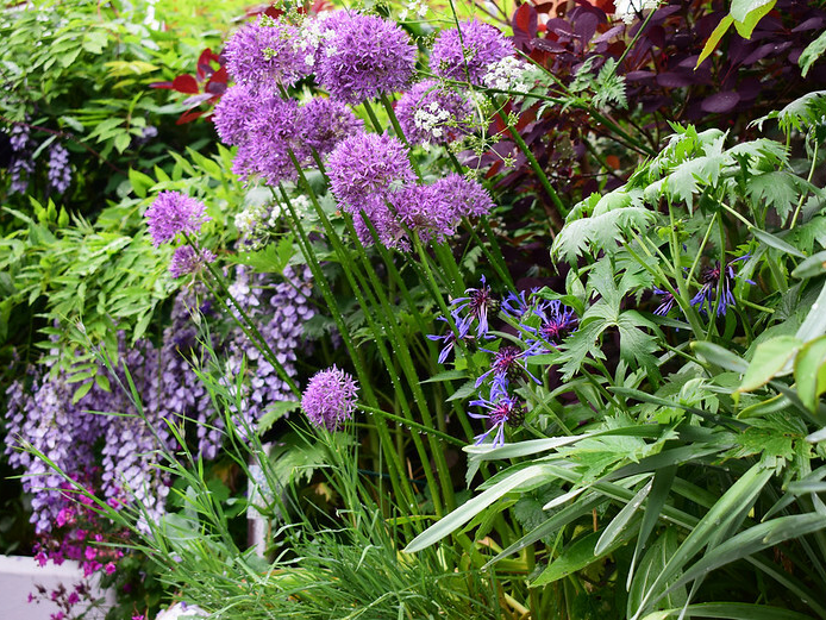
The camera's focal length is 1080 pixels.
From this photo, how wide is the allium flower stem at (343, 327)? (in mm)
9 millimetres

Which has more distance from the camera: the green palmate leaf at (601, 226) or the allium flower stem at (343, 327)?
The allium flower stem lies farther out.

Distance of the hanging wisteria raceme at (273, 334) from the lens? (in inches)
The hanging wisteria raceme at (273, 334) sits about 59.7 inches away.

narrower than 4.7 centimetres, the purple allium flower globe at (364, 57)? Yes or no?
no

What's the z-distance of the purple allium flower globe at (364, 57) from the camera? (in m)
The camera is 1.044 metres from the purple allium flower globe at (364, 57).

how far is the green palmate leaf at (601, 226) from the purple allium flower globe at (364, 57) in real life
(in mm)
The distance is about 309 millimetres.

